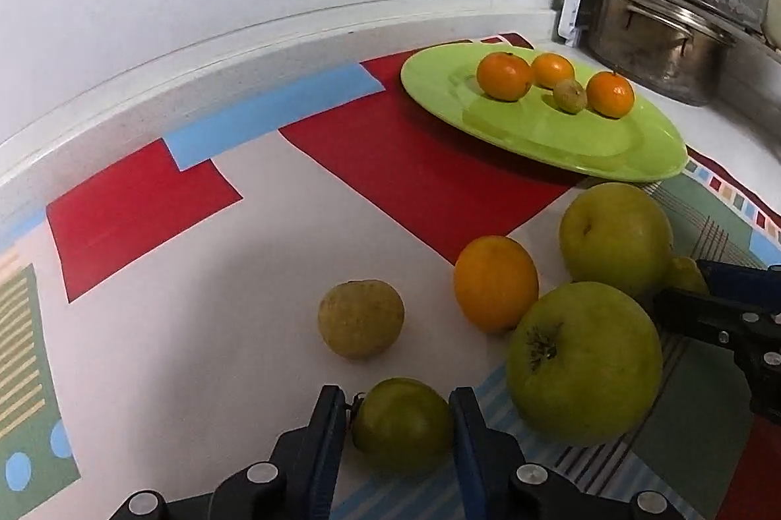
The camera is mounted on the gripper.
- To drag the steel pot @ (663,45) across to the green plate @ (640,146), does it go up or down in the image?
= down
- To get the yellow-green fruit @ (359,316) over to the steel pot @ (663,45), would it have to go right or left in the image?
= right
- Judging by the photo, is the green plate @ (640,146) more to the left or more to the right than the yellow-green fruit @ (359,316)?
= right
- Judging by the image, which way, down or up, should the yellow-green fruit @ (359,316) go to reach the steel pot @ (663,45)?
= up
